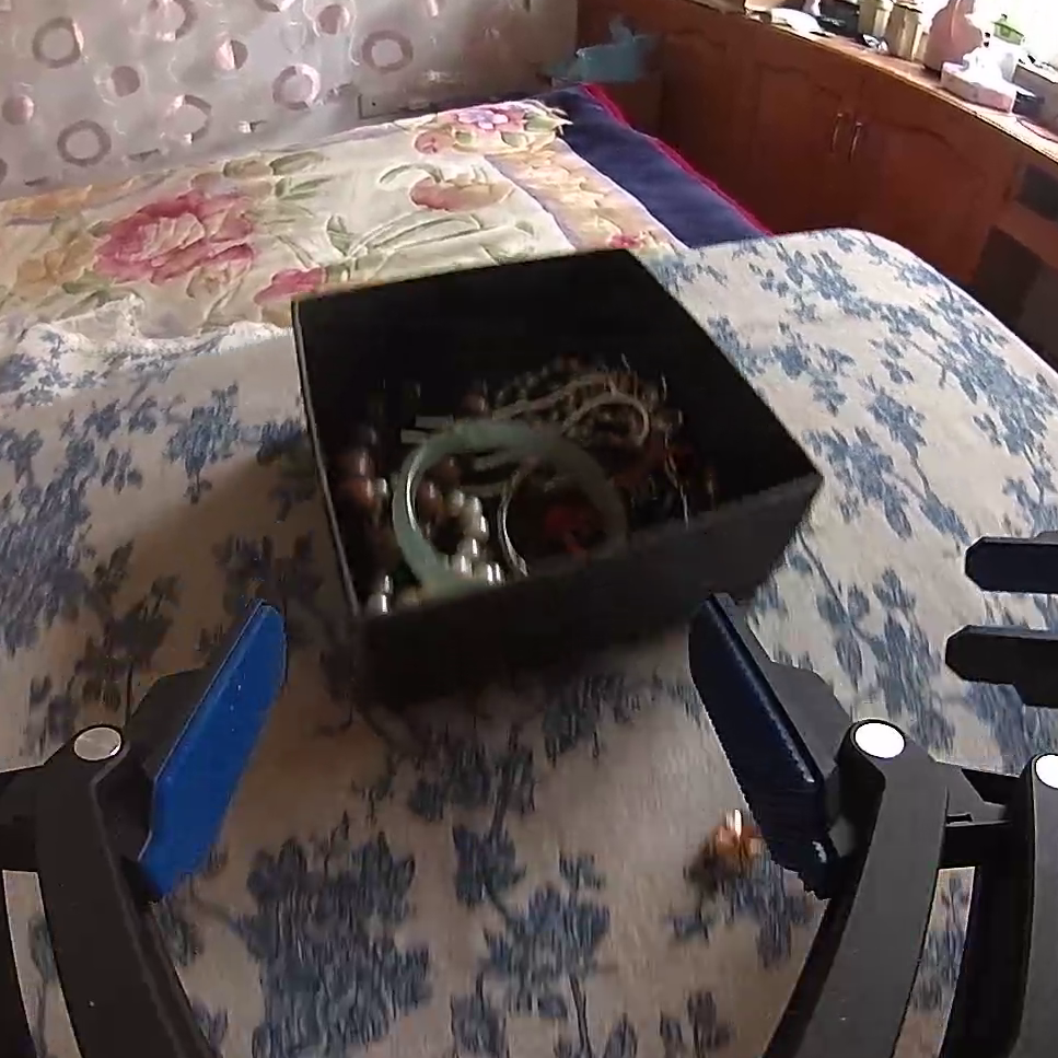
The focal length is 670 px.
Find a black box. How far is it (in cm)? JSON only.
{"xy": [557, 619], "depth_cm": 16.5}
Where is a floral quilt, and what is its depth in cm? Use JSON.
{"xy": [229, 225], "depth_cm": 97.7}
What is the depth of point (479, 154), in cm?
116.0
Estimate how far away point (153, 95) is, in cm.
157.2
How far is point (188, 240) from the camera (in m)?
0.952
